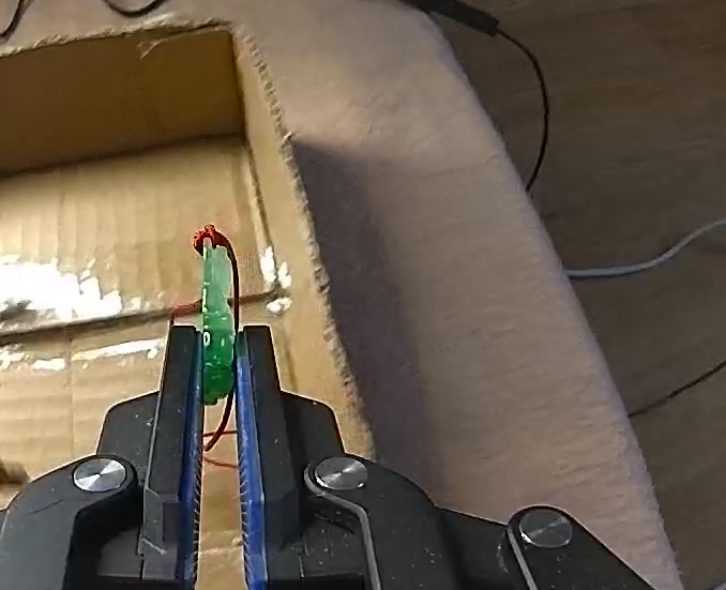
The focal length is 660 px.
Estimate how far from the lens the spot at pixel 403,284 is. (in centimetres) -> 25.1 cm
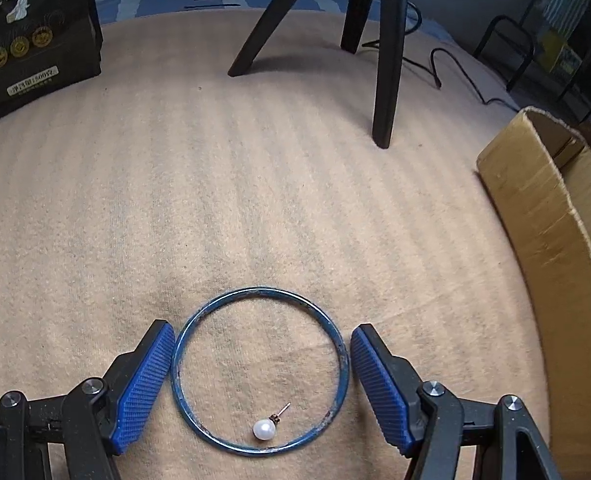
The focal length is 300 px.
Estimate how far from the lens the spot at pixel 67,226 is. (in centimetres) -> 11.7 cm
